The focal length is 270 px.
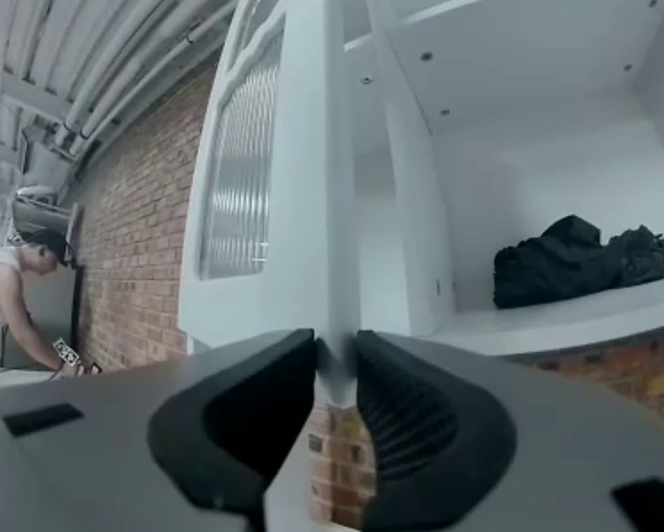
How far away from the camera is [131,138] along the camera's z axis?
1486mm

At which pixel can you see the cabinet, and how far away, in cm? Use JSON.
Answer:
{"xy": [561, 86], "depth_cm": 27.2}

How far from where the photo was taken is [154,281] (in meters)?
1.001

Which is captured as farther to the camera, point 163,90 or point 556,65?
point 163,90

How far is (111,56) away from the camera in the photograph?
0.942 metres

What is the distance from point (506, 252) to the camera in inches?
12.44

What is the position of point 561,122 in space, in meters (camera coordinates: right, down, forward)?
(0.373, -0.208, 0.311)

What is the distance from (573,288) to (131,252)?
1557 mm

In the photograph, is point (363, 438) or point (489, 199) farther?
point (363, 438)

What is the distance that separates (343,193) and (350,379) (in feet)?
0.281

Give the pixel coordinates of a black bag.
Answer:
(588, 257)

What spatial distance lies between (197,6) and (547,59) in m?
1.356

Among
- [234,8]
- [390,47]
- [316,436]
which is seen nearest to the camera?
[390,47]

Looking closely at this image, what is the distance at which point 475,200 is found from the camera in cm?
38.8

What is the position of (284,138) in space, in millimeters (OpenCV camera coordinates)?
(-28, -73, 143)

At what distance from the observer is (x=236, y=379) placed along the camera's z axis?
0.074m

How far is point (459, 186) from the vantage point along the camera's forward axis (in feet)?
1.319

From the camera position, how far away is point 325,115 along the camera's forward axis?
0.410 feet

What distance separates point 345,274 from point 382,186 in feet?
1.239
